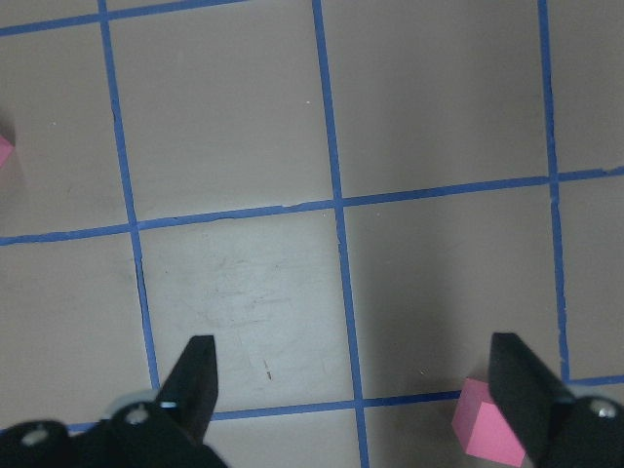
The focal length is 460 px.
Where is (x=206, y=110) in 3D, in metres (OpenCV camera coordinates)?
(-0.126, -0.135, 0.506)

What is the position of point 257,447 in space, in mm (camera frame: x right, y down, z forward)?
(-74, 255, 541)

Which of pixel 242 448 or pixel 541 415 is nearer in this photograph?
pixel 541 415

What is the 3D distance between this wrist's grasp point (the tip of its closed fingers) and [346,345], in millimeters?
378

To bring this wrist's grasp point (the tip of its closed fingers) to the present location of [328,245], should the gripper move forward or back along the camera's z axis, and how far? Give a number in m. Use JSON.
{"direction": "forward", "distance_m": 0.356}

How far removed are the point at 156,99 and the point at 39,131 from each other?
14.0 centimetres

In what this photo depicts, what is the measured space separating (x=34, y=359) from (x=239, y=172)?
0.333 meters

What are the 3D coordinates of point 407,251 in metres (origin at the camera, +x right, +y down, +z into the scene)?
(0.098, 0.021, 0.513)

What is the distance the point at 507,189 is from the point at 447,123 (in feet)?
0.325

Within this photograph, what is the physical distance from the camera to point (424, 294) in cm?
51.7

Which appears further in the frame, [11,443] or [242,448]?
[242,448]

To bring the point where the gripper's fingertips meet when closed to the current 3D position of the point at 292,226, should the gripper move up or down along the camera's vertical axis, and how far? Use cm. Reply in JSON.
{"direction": "up", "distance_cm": 4.5}

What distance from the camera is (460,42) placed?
49.0 centimetres

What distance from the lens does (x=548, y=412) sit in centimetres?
10.7

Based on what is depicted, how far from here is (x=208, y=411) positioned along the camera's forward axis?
133mm

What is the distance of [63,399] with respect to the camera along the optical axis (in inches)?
21.41

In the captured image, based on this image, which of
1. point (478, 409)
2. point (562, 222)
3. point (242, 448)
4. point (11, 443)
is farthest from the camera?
point (242, 448)

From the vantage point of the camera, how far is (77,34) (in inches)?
19.81

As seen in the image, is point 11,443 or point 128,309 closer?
point 11,443

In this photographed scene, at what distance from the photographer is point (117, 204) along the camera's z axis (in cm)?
51.9

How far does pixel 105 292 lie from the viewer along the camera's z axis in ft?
1.737

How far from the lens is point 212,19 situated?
0.497 m

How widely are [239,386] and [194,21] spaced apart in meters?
0.415

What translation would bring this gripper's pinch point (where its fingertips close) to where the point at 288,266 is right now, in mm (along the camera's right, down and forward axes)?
(-48, 0, 360)

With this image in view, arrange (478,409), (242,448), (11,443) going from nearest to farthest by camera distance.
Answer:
(11,443), (478,409), (242,448)

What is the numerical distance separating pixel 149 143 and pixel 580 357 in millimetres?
544

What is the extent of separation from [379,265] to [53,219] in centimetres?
37.8
